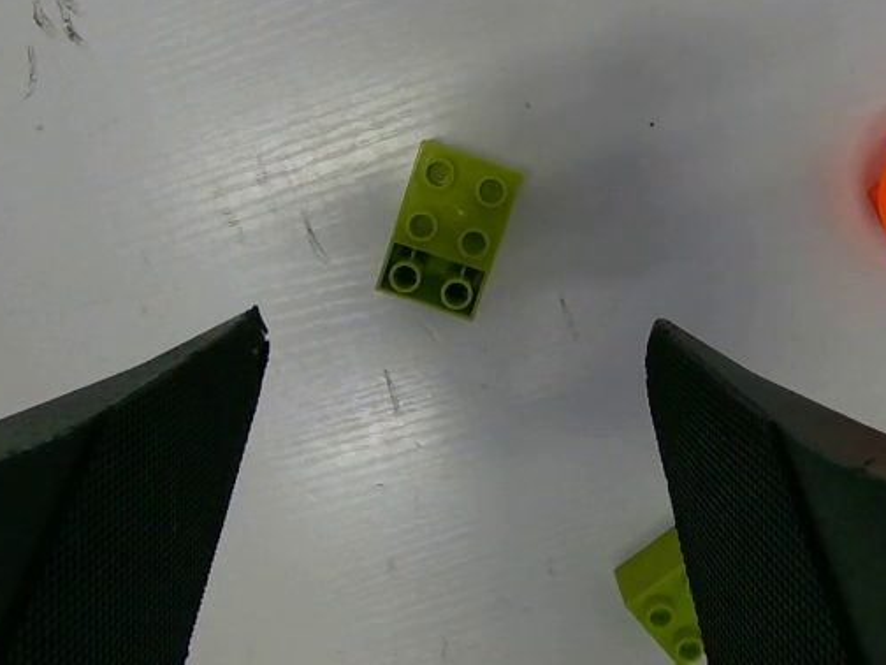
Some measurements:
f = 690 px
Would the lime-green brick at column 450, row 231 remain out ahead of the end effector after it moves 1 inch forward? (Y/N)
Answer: Y
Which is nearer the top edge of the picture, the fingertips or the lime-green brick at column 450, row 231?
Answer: the lime-green brick at column 450, row 231
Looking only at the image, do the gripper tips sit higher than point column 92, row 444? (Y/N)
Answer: Y
